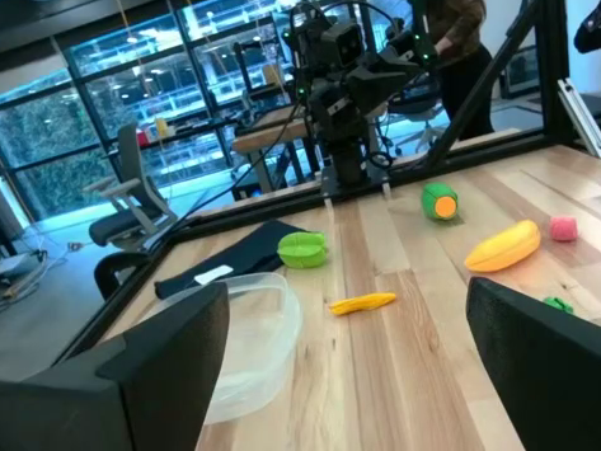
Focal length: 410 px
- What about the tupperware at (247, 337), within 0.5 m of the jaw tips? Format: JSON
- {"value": true}
